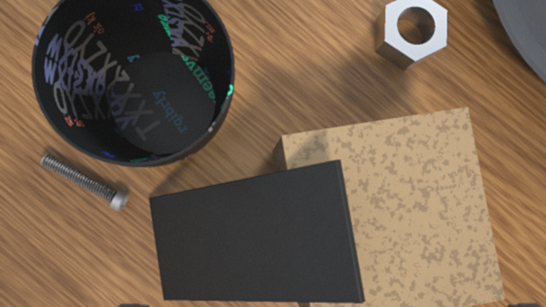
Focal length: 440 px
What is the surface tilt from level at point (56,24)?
89°
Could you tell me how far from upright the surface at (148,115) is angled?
90°
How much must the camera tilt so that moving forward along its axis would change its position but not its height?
83°
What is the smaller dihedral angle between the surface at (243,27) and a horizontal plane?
0°
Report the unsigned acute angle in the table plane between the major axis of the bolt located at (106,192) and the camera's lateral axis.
29°
